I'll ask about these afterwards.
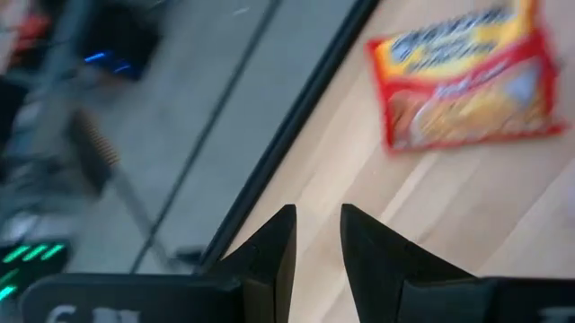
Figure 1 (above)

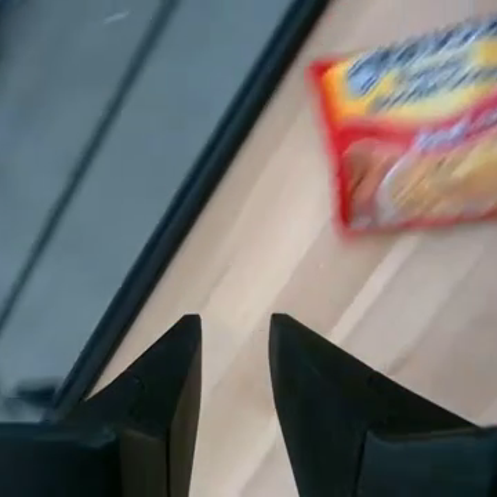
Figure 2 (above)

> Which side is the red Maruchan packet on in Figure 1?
Right.
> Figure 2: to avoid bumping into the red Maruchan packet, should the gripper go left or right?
Left.
